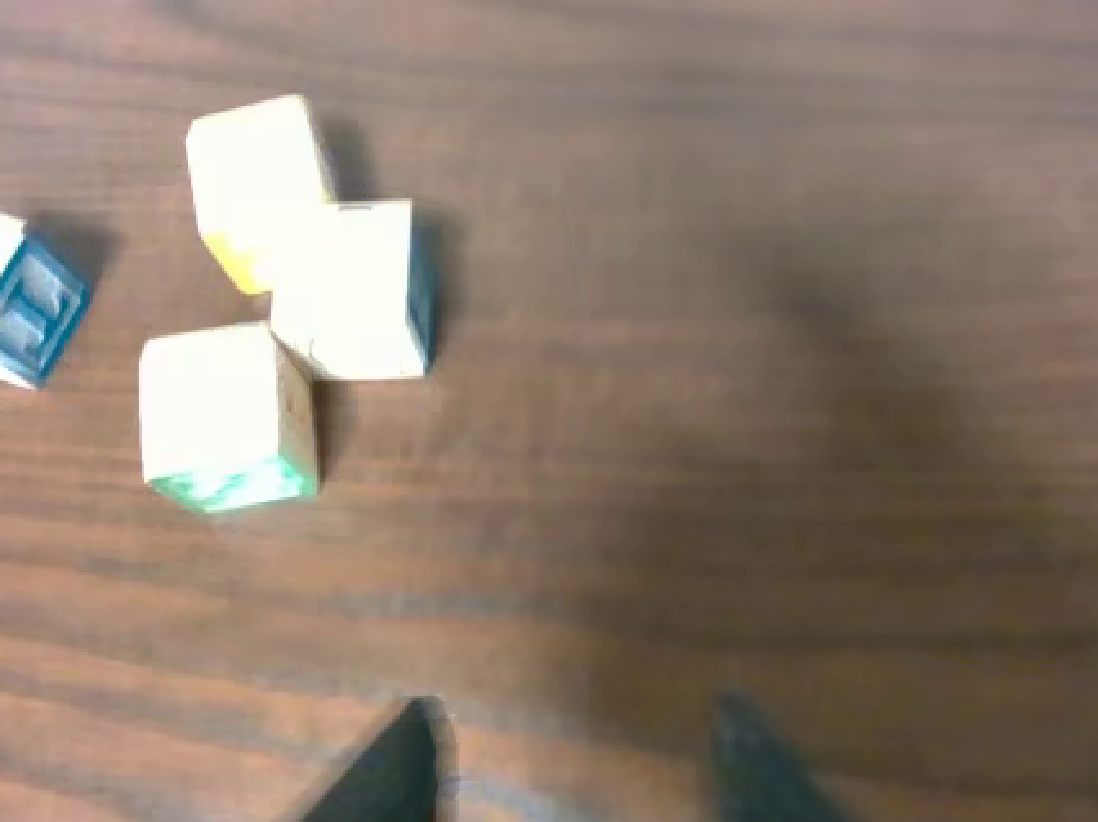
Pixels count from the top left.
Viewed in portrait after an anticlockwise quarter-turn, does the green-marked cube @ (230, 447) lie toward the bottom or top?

bottom

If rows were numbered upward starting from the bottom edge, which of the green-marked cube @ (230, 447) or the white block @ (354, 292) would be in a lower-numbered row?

the green-marked cube

